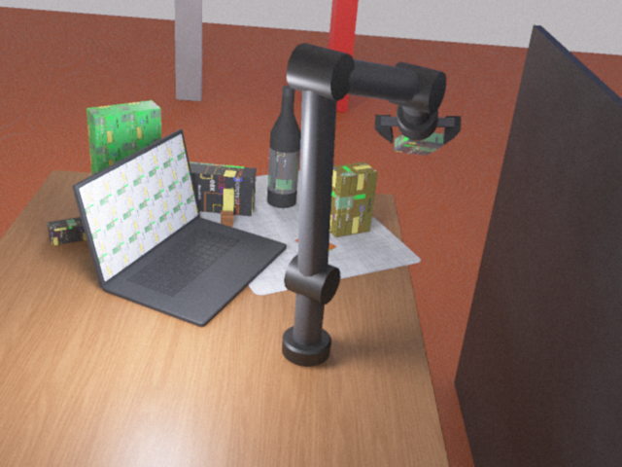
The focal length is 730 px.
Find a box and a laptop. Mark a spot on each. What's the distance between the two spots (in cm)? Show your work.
Box: pixel (224, 188), depth: about 175.1 cm
Laptop: pixel (165, 236), depth: about 162.4 cm
Gap across the image: about 16.4 cm
Depth gap = 175.1 - 162.4 = 12.7 cm
Total distance = sqrt(gap across the image^2 + depth gap^2) = sqrt(16.4^2 + 12.7^2) = 20.7 cm
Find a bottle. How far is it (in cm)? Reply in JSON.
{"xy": [284, 155], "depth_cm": 176.4}
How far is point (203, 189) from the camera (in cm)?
175.6
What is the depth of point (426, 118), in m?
1.279
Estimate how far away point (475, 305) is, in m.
2.090
